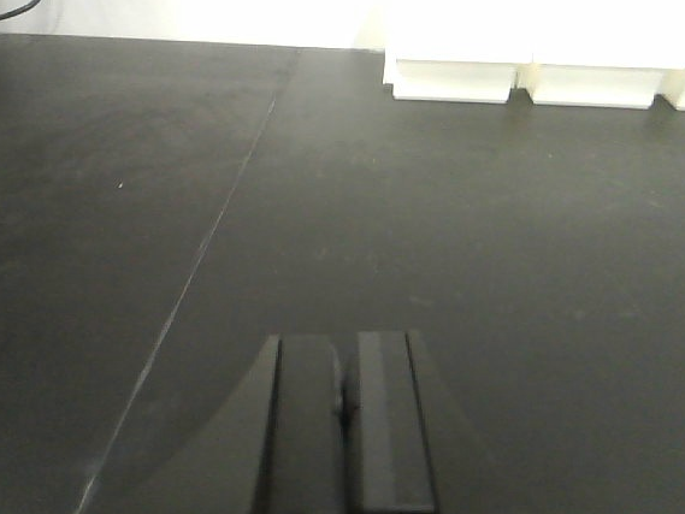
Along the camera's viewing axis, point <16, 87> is 27 in out.
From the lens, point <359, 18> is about 33 in away.
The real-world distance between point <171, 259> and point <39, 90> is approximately 16 in.
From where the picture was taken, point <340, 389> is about 4 in away.
